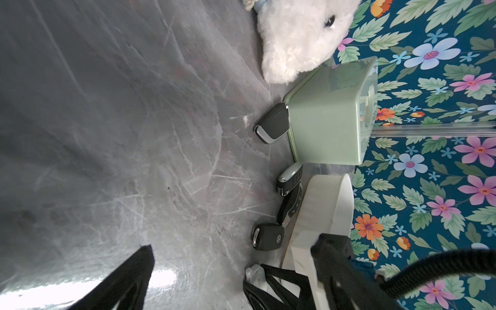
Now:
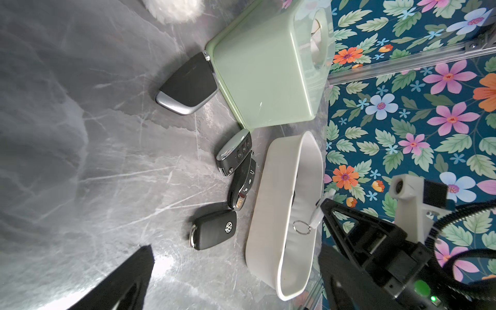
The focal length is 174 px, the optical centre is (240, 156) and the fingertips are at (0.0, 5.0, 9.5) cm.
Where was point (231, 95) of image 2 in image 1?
[294, 134]
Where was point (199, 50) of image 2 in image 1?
[280, 100]
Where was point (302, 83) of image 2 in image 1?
[358, 137]
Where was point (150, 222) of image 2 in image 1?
[234, 216]
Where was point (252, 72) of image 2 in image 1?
[317, 122]
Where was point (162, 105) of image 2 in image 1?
[258, 135]
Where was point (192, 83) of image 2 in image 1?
[276, 123]
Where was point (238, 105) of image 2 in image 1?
[296, 143]
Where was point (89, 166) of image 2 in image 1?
[217, 166]
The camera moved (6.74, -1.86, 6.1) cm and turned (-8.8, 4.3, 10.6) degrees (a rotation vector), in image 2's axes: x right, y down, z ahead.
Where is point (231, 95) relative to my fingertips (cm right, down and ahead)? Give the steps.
Match in image 1: (294, 134)
Lens distortion: small
With the camera's turn undone = (294, 134) rotated by (8.8, -4.3, -10.6) degrees = (274, 98)
Disparity in x = 274 − 231 = 43 px
Pixels from centre = 274 − 240 = 34 px
Depth = (focal length × move right − pixels from centre × move ahead) / disparity = (174 × 6.74 − 34 × 6.1) / 43 = (1172.76 − 207.4) / 43 = 965.36 / 43 = 22.5 cm
Right of the camera ≈ -1.0 cm
Down from the camera ≈ -7.4 cm
Offset = (right, down, depth) − fingertips = (-1.0, -7.4, 22.5) − (0.0, 5.0, 9.5) = (-1.0, -12.4, 13.0) cm
Between the fingers? no
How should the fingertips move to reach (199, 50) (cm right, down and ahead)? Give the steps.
Match in image 1: (280, 100)
Lens distortion: small
With the camera's turn undone = (280, 100) rotated by (8.8, -4.3, -10.6) degrees = (255, 64)
Disparity in x = 255 − 199 = 56 px
Pixels from centre = 255 − 240 = 15 px
Depth = (focal length × move right − pixels from centre × move ahead) / disparity = (174 × 6.74 − 15 × 6.1) / 56 = (1172.76 − 91.5) / 56 = 1081.26 / 56 = 19.3 cm
Right of the camera ≈ -4.5 cm
Down from the camera ≈ -11.0 cm
Offset = (right, down, depth) − fingertips = (-4.5, -11.0, 19.3) − (0.0, 5.0, 9.5) = (-4.5, -16.0, 9.8) cm
Between the fingers? no
